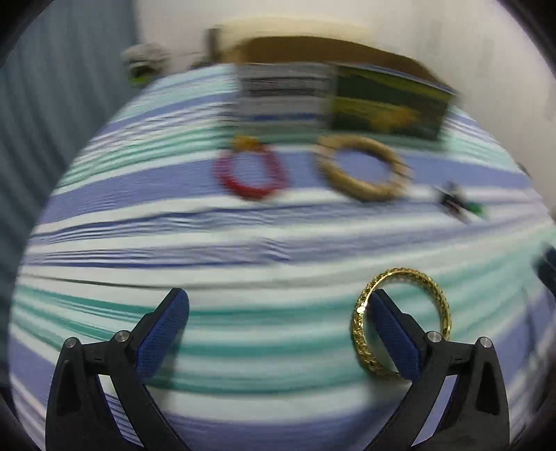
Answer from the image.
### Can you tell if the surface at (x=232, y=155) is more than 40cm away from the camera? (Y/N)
N.

